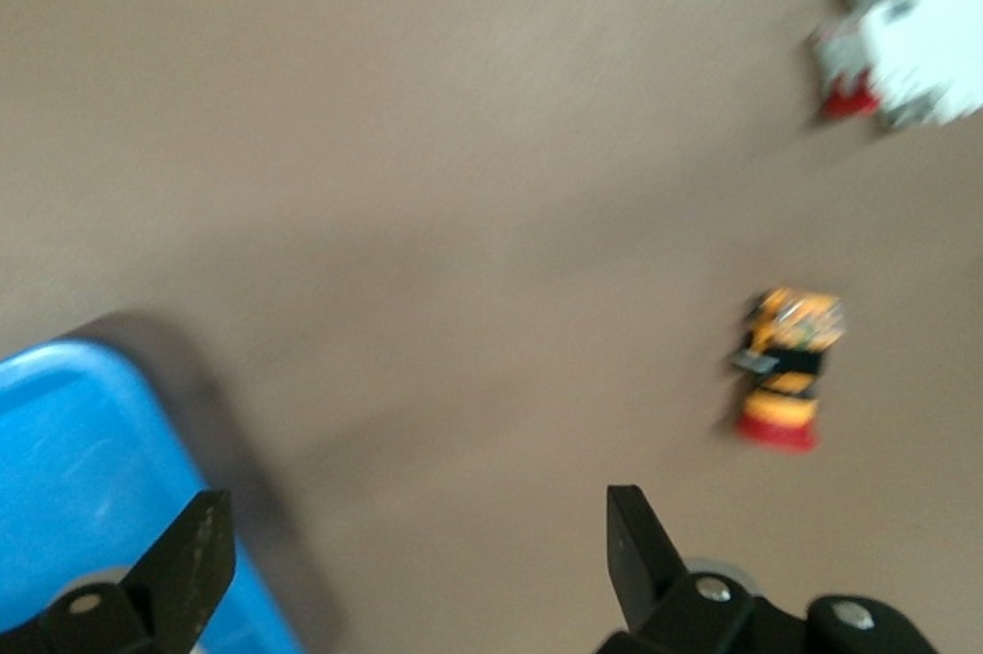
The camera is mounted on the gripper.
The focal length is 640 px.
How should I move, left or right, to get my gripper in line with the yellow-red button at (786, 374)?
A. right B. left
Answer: A. right
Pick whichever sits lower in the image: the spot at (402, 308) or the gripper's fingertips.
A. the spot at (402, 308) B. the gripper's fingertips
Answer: B. the gripper's fingertips
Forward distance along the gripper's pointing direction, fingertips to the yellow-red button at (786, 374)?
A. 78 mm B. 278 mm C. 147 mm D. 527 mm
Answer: C. 147 mm
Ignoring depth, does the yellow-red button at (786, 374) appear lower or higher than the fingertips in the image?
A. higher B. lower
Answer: A. higher
